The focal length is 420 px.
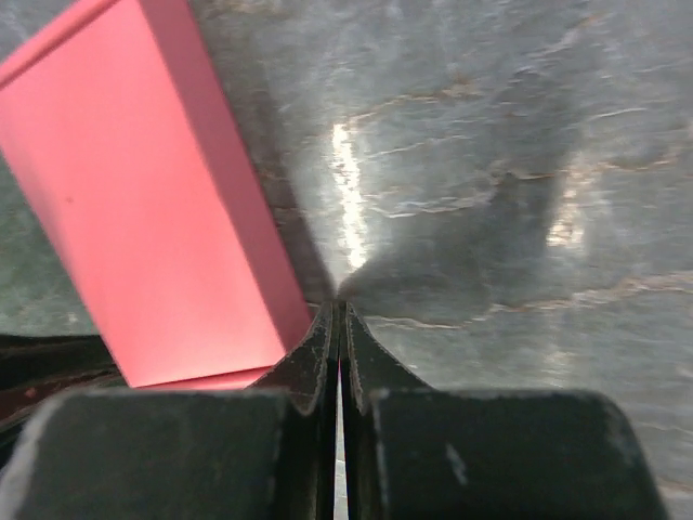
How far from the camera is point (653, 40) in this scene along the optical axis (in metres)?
0.098

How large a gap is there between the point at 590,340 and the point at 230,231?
11.3 cm

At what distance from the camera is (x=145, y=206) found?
13.5 centimetres

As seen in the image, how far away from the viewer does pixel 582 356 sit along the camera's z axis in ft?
0.422

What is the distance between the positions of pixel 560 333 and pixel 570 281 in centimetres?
1.7

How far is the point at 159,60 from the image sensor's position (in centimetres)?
11.8

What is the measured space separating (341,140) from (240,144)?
3.5cm

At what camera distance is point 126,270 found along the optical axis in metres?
0.146

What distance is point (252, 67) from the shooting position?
134 mm

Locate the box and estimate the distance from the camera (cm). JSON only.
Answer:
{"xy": [152, 205], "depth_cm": 13.3}

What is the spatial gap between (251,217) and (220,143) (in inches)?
0.97

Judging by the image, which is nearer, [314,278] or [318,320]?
[318,320]

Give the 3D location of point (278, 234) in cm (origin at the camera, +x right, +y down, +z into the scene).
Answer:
(-2.3, -0.9, 15.0)

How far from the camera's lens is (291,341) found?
141mm

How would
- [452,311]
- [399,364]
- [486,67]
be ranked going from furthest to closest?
[452,311], [486,67], [399,364]

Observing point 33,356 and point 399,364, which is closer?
point 399,364

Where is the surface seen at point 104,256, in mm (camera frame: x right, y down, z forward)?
(-84, -2, 148)

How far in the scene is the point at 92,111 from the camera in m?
0.129
